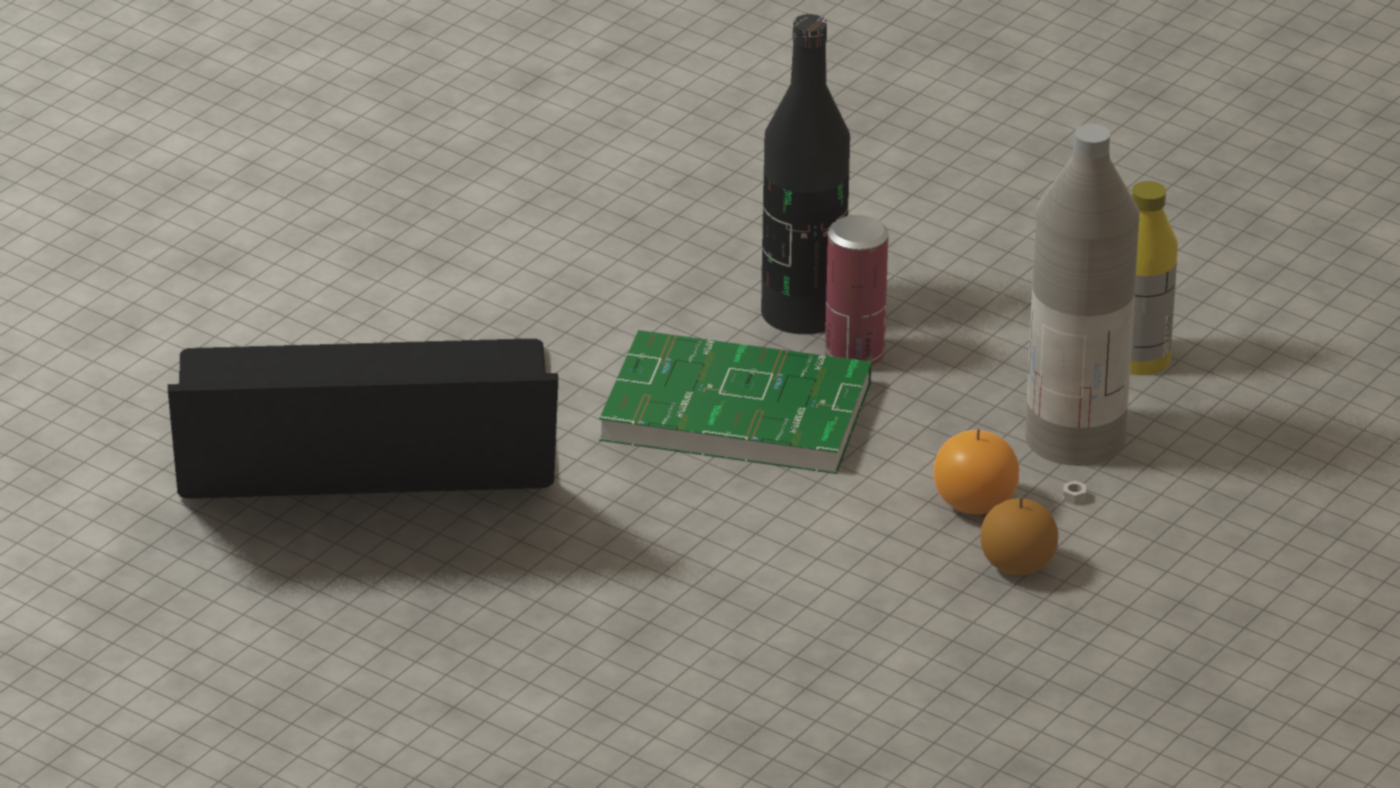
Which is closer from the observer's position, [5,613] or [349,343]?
[5,613]

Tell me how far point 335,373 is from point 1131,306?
0.709 m

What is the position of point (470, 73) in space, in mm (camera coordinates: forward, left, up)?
(5520, 220, 308)

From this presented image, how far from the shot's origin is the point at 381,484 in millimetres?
4926

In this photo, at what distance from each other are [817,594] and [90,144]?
3.203 feet

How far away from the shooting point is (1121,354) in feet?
16.194

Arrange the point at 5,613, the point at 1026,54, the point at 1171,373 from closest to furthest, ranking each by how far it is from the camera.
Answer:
the point at 5,613 → the point at 1171,373 → the point at 1026,54

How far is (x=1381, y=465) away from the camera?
4988mm

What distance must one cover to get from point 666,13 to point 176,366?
0.760 metres

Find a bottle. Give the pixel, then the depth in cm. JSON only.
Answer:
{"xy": [802, 187], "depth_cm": 506.3}

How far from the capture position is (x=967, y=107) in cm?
547.7

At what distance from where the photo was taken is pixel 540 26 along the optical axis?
5.595m

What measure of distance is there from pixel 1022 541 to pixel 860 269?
0.352 meters

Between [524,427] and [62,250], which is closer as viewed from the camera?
[524,427]

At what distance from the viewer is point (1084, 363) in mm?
4923

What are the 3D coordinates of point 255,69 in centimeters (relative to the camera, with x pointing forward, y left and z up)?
(552.2, 42.7, 31.2)

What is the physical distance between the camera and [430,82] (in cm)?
550.5

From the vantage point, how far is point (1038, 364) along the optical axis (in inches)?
194.83
